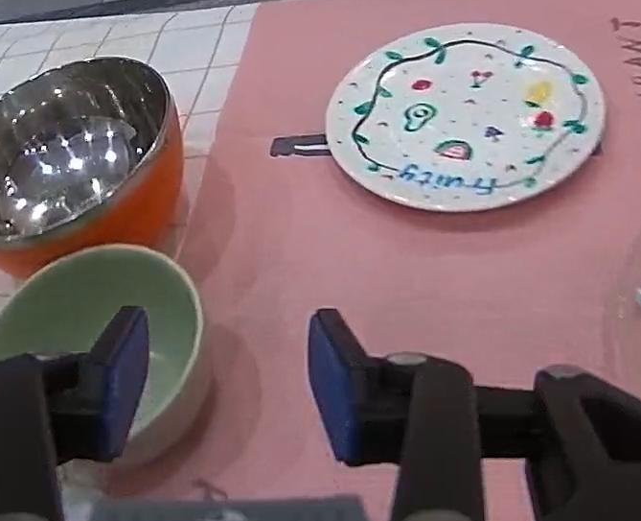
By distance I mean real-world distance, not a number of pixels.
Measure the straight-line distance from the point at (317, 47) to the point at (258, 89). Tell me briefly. Somewhere around 2.0 in.
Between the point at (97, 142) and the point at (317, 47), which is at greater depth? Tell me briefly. The point at (317, 47) is farther.
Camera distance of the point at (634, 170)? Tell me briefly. The depth is 12.8 in.
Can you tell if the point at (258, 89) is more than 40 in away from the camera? no
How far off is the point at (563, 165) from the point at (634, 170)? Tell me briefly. Roughly 1.6 in.
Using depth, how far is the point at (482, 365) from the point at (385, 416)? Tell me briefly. My estimate is 7.9 in.
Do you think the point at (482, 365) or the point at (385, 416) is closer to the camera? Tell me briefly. The point at (385, 416), it seems.
